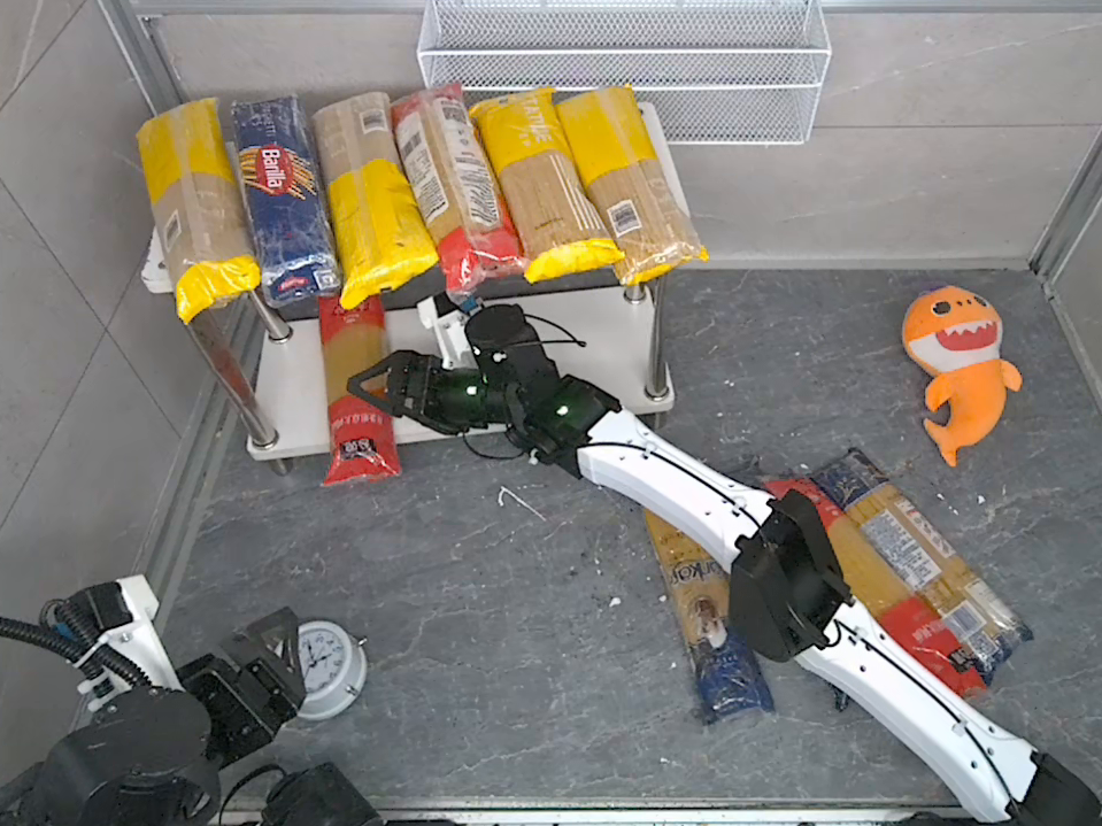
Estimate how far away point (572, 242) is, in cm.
72.1
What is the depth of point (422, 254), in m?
0.721
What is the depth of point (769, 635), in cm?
69.6
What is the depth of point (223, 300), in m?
0.704
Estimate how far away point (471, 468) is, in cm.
102.3
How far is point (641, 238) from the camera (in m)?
0.728
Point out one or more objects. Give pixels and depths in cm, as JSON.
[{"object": "yellow spaghetti bag with barcode", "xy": [645, 221], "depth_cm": 73.9}, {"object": "tan yellow pasta bag", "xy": [382, 234], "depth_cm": 72.9}, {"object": "blue Barilla spaghetti box", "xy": [294, 242], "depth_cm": 70.9}, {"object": "yellow wholewheat spaghetti bag", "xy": [547, 194], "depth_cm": 76.2}]
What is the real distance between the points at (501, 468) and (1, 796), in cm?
61.8
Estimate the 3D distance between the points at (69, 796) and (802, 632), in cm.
51.1
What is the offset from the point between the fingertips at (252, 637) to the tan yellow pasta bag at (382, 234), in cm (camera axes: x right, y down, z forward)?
7.1, -31.5, 9.7
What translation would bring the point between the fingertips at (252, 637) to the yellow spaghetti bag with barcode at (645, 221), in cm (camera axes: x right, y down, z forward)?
30.1, -32.9, 10.8
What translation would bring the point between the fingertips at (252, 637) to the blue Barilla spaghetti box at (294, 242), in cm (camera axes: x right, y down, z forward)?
0.3, -30.6, 7.7
